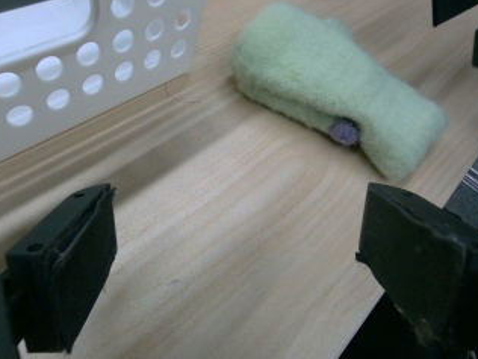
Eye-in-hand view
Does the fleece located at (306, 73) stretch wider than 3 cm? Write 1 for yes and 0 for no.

1

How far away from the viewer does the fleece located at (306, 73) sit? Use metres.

Roughly 0.16 m

